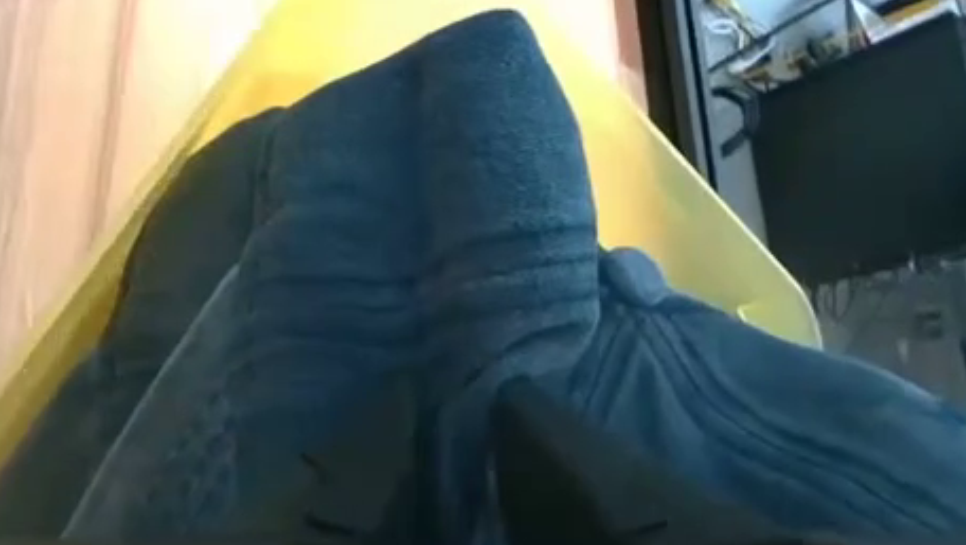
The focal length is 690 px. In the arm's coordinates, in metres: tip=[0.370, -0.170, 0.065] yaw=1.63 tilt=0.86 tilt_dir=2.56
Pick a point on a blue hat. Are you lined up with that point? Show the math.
Blue hat: pixel (439, 255)
Going straight down, the gripper lands at: (254, 430)
Gap right in the image ≈ -0.008 m, after correcting for the viewing angle (in raw pixels, the point is right of the landing spot)
Gap up in the image ≈ 0.020 m
Image right, in the arm's axes = (cos(yaw), sin(yaw)) = (cos(1.63), sin(1.63)) = (-0.059, 0.998)
Image up, in the arm's axes = (-sin(yaw), cos(yaw)) = (-0.998, -0.059)
Move = gap right × image right + gap up × image up = -0.008 × (-0.059, 0.998) + 0.020 × (-0.998, -0.059) = (-0.019, -0.009) m
Goal = tip + move = (0.370, -0.170) + (-0.019, -0.009) = (0.351, -0.179) m
Distance to move = √((-0.019)² + (-0.009)²) = 0.021 m
Lined up (within 0.02 m)? 0.021 ≥ 0.02, so no
